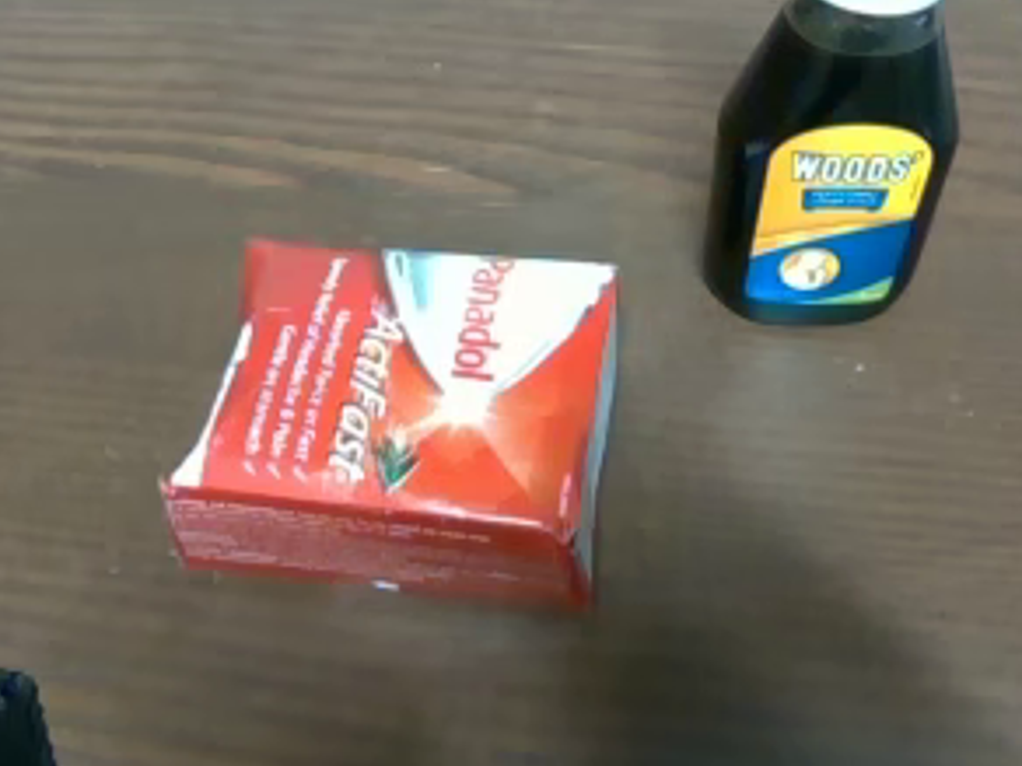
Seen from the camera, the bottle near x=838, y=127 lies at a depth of 23 cm.
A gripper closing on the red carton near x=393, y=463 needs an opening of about 8 cm.
